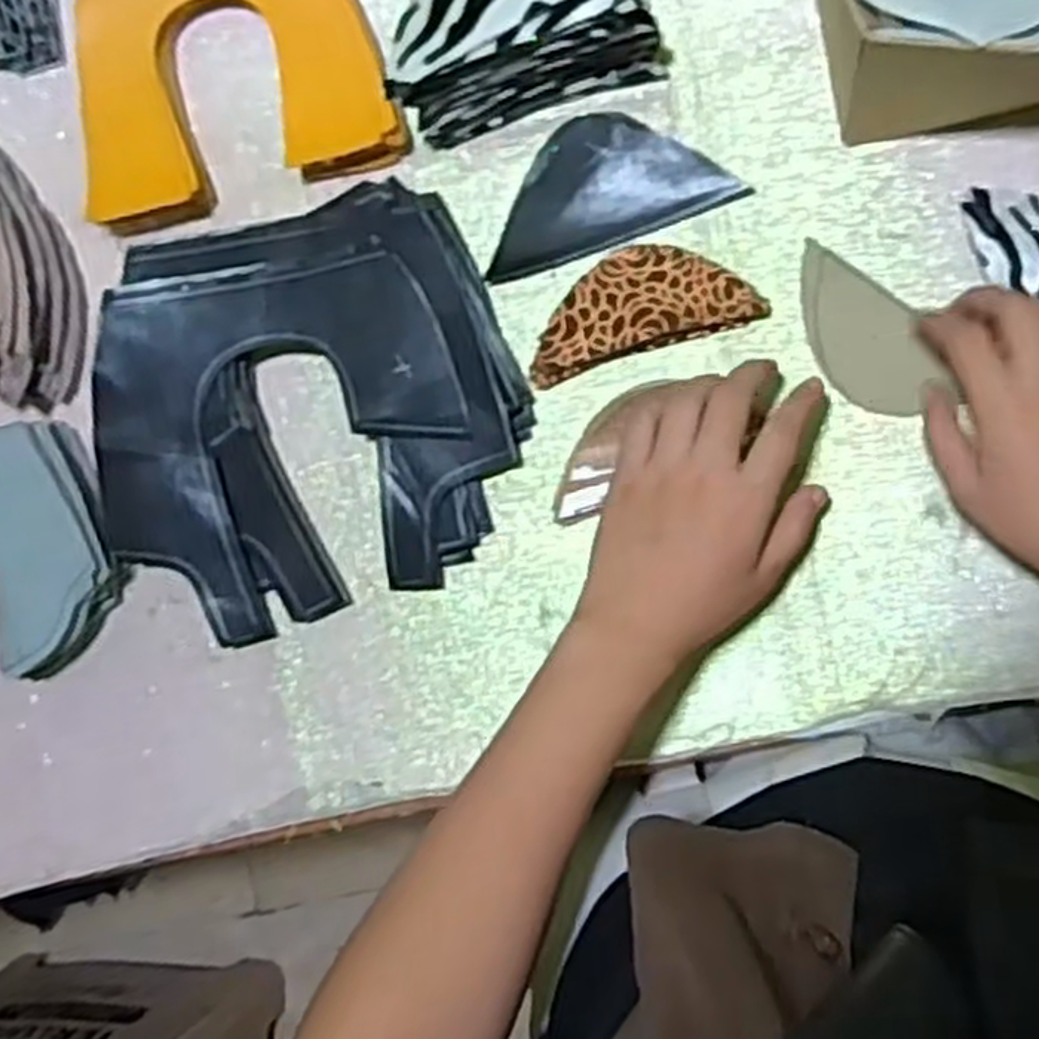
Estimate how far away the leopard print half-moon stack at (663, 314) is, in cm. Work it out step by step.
Edge pixels: (530, 378), (767, 300)
Physical size ≈ 12.3 cm
Apparent size = √((767 - 530)² + (378 - 300)²) = 250 px
Focal length ≈ 1100 px
Distance = focal length · physical size / apparent size = 1100 · 12.3 / 250 = 54.1 cm
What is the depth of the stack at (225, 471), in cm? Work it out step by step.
Edge pixels: (102, 518), (533, 399)
Physical size ≈ 22.0 cm
Apparent size = √((533 - 102)² + (518 - 399)²) = 447 px
Distance = focal length · physical size / apparent size = 1100 · 22.0 / 447 = 54.1 cm
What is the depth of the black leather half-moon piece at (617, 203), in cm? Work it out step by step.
Edge pixels: (485, 278), (741, 180)
Physical size ≈ 13.5 cm
Apparent size = √((741 - 485)² + (278 - 180)²) = 274 px
Distance = focal length · physical size / apparent size = 1100 · 13.5 / 274 = 54.2 cm
